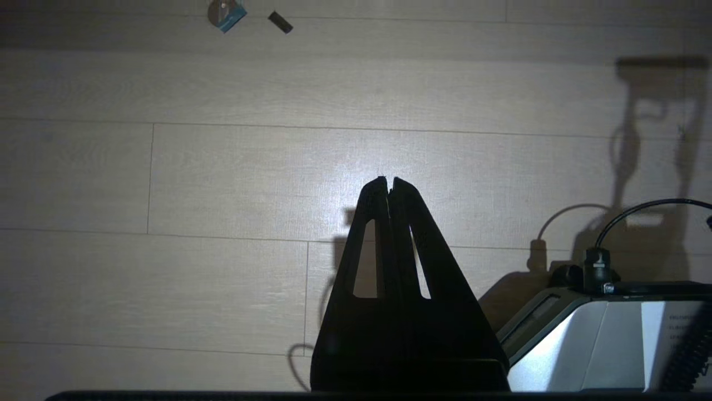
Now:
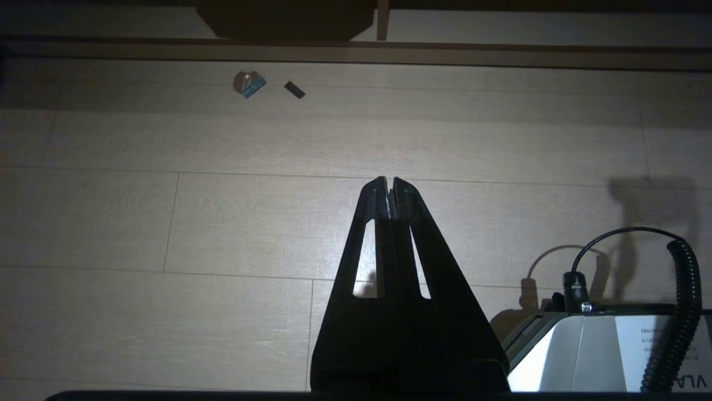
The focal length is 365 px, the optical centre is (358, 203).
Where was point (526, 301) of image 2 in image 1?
[534, 263]
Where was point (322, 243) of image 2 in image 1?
[317, 203]
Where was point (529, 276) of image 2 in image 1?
[540, 237]
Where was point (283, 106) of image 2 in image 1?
[268, 43]
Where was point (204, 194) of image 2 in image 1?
[184, 148]
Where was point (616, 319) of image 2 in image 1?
[642, 306]
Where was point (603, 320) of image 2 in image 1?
[628, 306]
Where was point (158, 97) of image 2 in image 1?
[121, 32]
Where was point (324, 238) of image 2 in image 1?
[319, 196]
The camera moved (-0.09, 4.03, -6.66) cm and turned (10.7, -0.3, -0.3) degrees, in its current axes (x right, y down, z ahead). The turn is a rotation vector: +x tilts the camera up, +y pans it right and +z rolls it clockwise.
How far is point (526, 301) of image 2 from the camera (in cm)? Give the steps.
In image 1: (534, 263)
Lens distortion: small
With the camera's turn undone = (534, 263) rotated by (-10.7, 0.3, 0.3) degrees = (545, 337)
Parallax in y = 337 - 301 = 36 px
Pixels from centre = 337 - 203 = 134 px
Depth = (focal length * move down - pixels from centre * move ahead) / parallax = (365 * 4.03 - 134 * (-6.66)) / 36 = (1470.95 - (-892.44)) / 36 = 2363.39 / 36 = 65.6 cm
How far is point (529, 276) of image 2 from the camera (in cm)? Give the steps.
In image 1: (540, 237)
Lens distortion: small
With the camera's turn undone = (540, 237) rotated by (-10.7, 0.3, 0.3) degrees = (549, 309)
Parallax in y = 309 - 276 = 33 px
Pixels from centre = 309 - 203 = 106 px
Depth = (focal length * move down - pixels from centre * move ahead) / parallax = (365 * 4.03 - 106 * (-6.66)) / 33 = (1470.95 - (-705.96)) / 33 = 2176.91 / 33 = 66.0 cm
